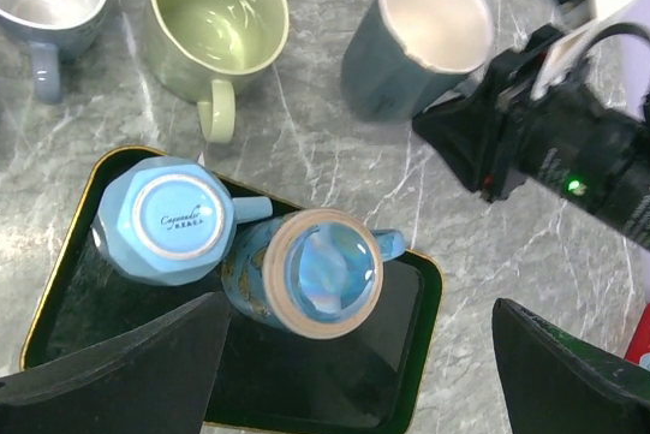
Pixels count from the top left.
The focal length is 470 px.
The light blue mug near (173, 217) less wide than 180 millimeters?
yep

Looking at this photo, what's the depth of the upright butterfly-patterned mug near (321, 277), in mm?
~297 millimeters

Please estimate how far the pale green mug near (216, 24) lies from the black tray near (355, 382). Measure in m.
~0.331 meters

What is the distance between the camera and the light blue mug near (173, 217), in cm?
~25.3 centimeters

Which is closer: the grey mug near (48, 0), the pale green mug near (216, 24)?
the grey mug

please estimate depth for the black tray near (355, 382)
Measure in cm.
~43.7 centimeters

